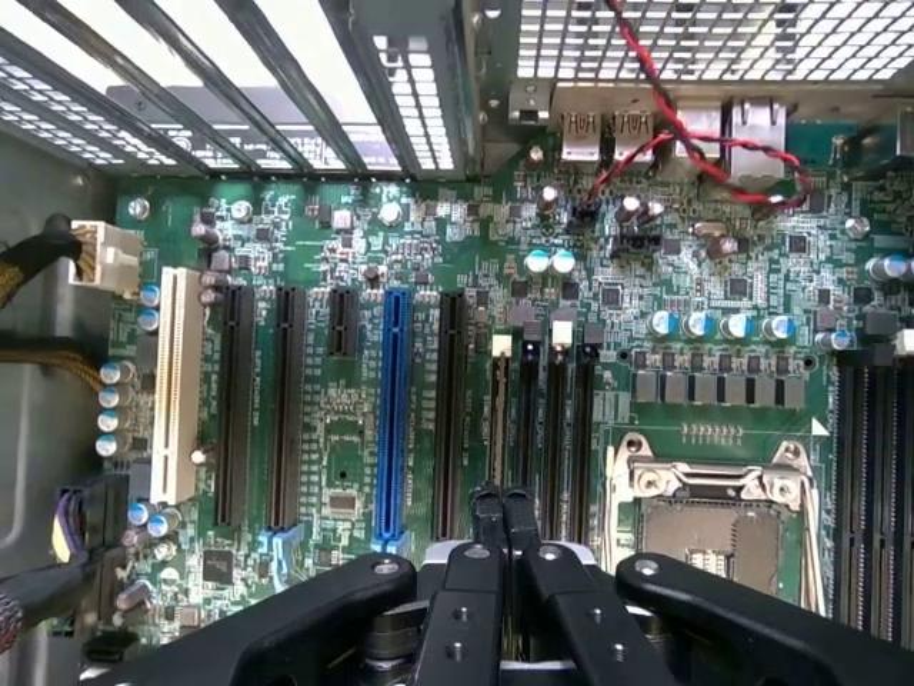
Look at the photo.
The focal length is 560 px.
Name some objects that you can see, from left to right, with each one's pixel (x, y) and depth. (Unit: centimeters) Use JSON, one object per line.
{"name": "silver cylindrical capacitor", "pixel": [113, 372], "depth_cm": 20.9}
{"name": "silver cylindrical capacitor", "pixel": [116, 396], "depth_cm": 20.9}
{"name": "silver cylindrical capacitor", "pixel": [139, 592], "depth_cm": 21.1}
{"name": "silver cylindrical capacitor", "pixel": [167, 520], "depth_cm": 20.8}
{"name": "white expansion slot", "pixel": [182, 315], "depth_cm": 20.2}
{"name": "black expansion slot", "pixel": [237, 336], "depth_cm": 20.6}
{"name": "black expansion slot", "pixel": [290, 302], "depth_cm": 20.4}
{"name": "blue expansion slot", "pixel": [396, 342], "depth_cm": 20.5}
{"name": "black expansion slot", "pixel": [450, 382], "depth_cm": 20.1}
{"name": "black RAM slot", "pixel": [500, 365], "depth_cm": 19.3}
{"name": "black RAM slot", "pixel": [523, 475], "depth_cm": 20.3}
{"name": "black RAM slot", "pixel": [550, 506], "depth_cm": 20.2}
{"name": "black RAM slot", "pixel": [580, 478], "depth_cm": 20.1}
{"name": "silver cylindrical capacitor", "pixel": [629, 207], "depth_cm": 19.6}
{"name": "green computer motherboard", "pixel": [661, 376], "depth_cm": 20.2}
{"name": "silver cylindrical capacitor", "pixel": [694, 325], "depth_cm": 19.6}
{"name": "silver cylindrical capacitor", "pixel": [737, 326], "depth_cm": 19.5}
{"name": "silver cylindrical capacitor", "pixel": [774, 327], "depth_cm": 19.4}
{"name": "silver cylindrical capacitor", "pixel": [839, 340], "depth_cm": 19.2}
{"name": "silver cylindrical capacitor", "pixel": [883, 267], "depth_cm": 19.4}

